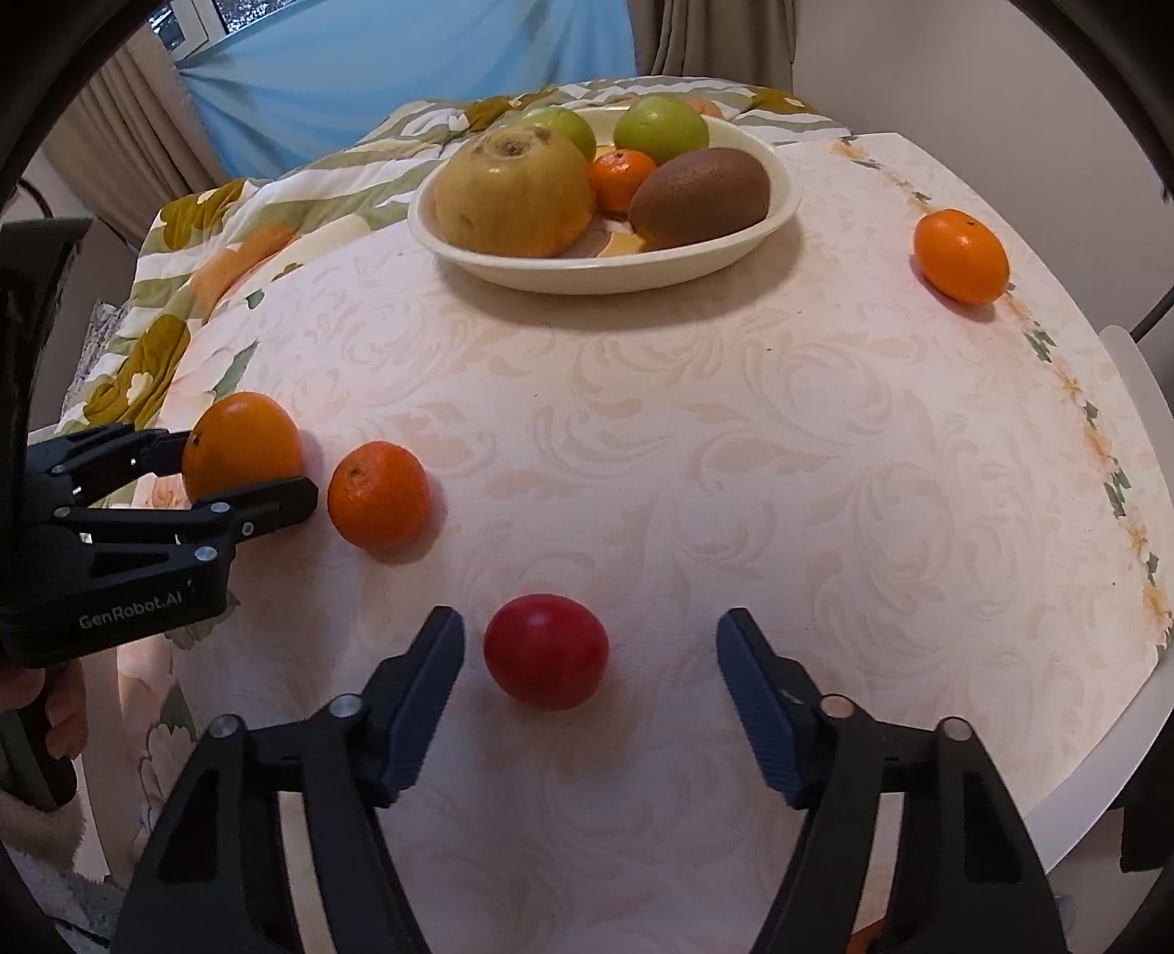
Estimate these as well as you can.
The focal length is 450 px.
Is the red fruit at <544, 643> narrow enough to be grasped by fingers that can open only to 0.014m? no
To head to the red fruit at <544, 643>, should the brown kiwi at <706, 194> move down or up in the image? down
